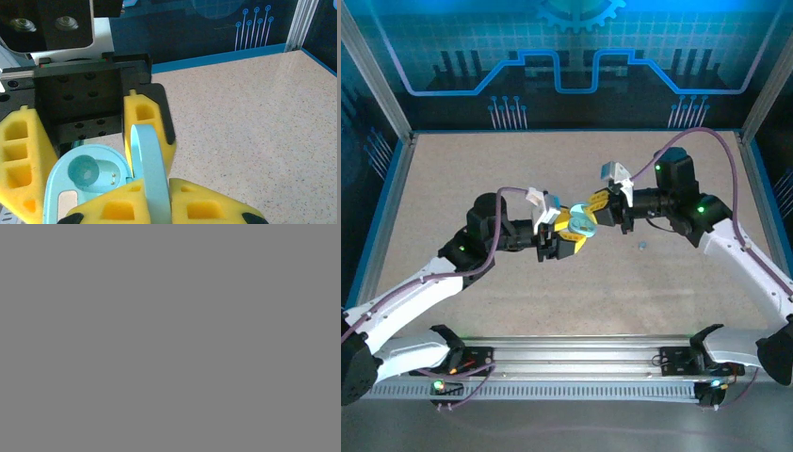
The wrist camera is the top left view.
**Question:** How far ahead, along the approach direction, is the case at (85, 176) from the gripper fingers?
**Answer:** Looks like 1.4 cm.

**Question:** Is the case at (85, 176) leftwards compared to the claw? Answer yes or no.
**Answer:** yes

